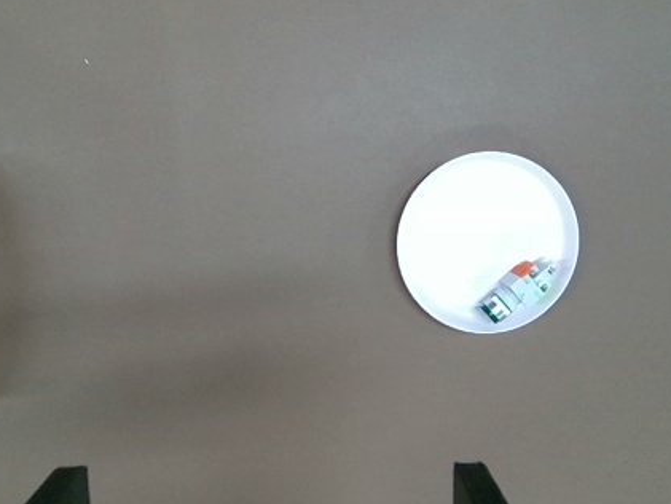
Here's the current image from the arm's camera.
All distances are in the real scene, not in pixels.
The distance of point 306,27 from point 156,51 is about 15 cm.
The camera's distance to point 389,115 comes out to 63 cm.
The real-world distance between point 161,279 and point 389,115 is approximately 29 cm.
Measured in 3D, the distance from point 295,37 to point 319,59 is 3 cm.
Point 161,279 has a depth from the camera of 64 cm.
